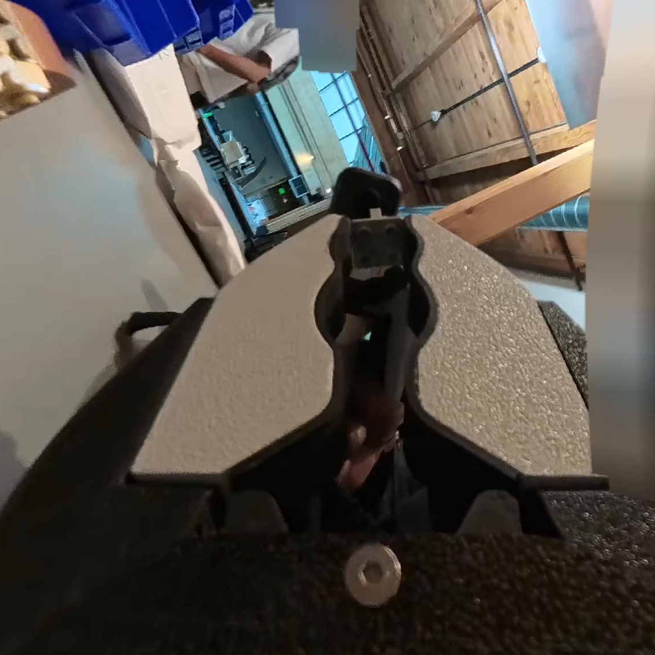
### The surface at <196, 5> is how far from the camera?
~54 cm.

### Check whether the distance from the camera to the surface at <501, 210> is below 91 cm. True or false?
False.

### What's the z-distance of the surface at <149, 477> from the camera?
~7 cm.

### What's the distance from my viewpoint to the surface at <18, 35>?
~11 cm.

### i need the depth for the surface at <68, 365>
~17 cm.

